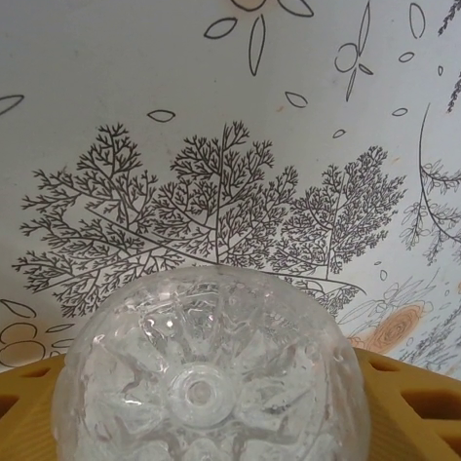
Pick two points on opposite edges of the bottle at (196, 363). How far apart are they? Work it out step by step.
Physical span ~ 6.1 cm
Opposite edges: (65, 363), (357, 363)
Apparent span = 357 - 65 = 292 px
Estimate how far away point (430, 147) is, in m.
0.122
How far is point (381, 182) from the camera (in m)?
0.121
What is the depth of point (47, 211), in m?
0.076
